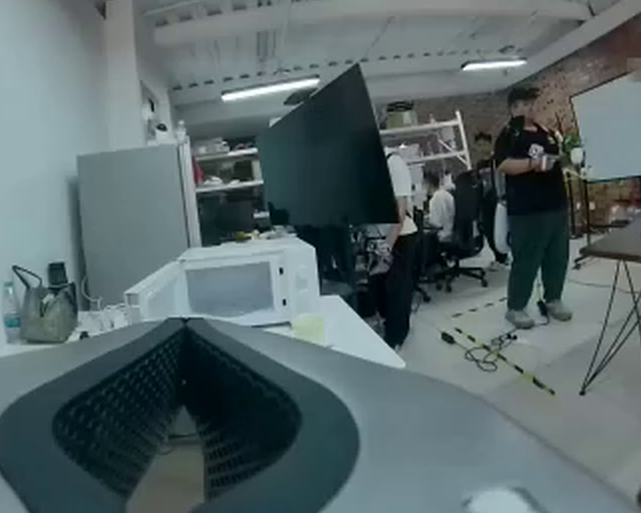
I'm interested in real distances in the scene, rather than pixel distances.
Input: How far off is the spot at pixel (x=246, y=274) from the spot at pixel (x=428, y=250)? A rough figure will do.
Output: 2.6 m
Input: What's the camera depth reading for the microwave at (x=236, y=280)? A rough figure will do.
Output: 1.0 m
Input: Okay, the spot at pixel (x=262, y=34) versus the spot at pixel (x=216, y=158): which one's closer to the camera?
Output: the spot at pixel (x=262, y=34)
